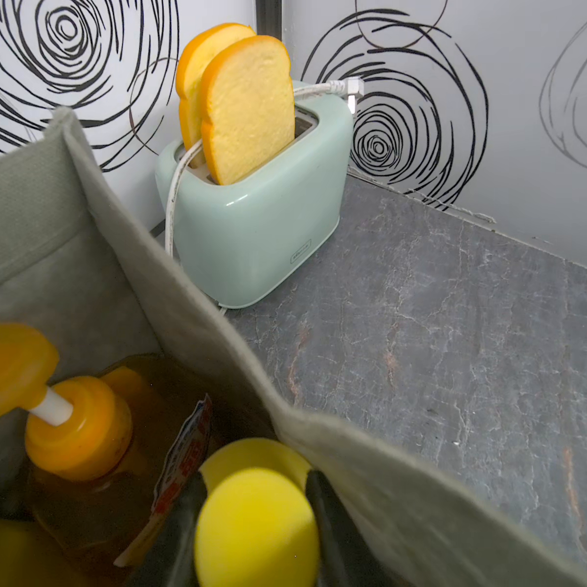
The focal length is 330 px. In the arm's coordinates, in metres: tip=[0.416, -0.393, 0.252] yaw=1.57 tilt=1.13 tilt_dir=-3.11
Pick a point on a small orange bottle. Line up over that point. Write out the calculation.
Small orange bottle: at (257, 529)
Spot straight below the gripper: (255, 482)
Gap right in the picture ≈ 0.001 m
Gap up in the picture ≈ -0.012 m
Picture right, in the arm's axes = (cos(yaw), sin(yaw)) = (cos(1.57), sin(1.57)) = (0.001, 1.000)
Picture up, in the arm's axes = (-sin(yaw), cos(yaw)) = (-1.000, 0.001)
Move = gap right × picture right + gap up × picture up = 0.001 × (0.001, 1.000) + (-0.012) × (-1.000, 0.001) = (0.012, 0.001) m
Goal = tip + move = (0.416, -0.393) + (0.012, 0.001) = (0.428, -0.392) m
Length of the move = √(0.012² + 0.001²) = 0.012 m
Lined up before the move (within 0.02 m)? 0.012 < 0.02, so yes
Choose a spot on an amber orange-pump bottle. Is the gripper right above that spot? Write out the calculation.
Amber orange-pump bottle: at (79, 431)
Spot straight below the gripper: (255, 482)
Gap right in the picture ≈ -0.067 m
Gap up in the picture ≈ 0.019 m
Picture right, in the arm's axes = (cos(yaw), sin(yaw)) = (cos(1.57), sin(1.57)) = (0.001, 1.000)
Picture up, in the arm's axes = (-sin(yaw), cos(yaw)) = (-1.000, 0.001)
Move = gap right × picture right + gap up × picture up = -0.067 × (0.001, 1.000) + 0.019 × (-1.000, 0.001) = (-0.019, -0.067) m
Goal = tip + move = (0.416, -0.393) + (-0.019, -0.067) = (0.397, -0.460) m
Length of the move = √((-0.019)² + (-0.067)²) = 0.070 m
Lined up (within 0.02 m)? 0.070 ≥ 0.02, so no
